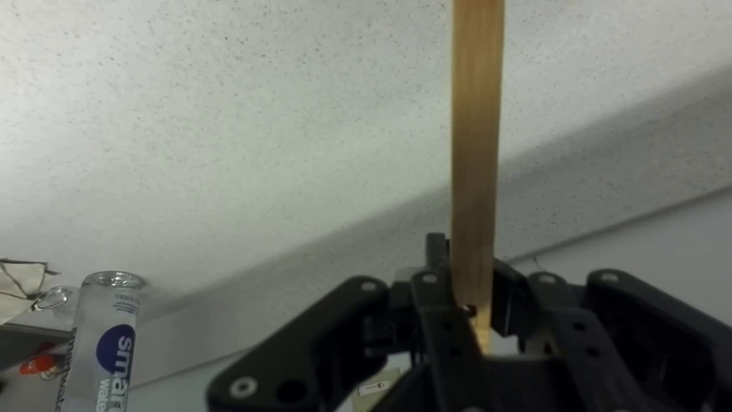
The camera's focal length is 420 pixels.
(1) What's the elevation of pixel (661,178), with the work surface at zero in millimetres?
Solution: 73 millimetres
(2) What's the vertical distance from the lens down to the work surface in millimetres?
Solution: 275 millimetres
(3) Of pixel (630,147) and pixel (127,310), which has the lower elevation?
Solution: pixel (630,147)
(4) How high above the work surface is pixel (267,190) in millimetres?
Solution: 0 millimetres
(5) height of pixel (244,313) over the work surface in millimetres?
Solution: 54 millimetres
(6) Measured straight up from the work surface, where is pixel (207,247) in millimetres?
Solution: 0 millimetres
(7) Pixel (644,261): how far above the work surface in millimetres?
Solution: 145 millimetres
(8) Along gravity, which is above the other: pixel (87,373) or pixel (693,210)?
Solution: pixel (87,373)
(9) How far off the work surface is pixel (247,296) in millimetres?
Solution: 29 millimetres
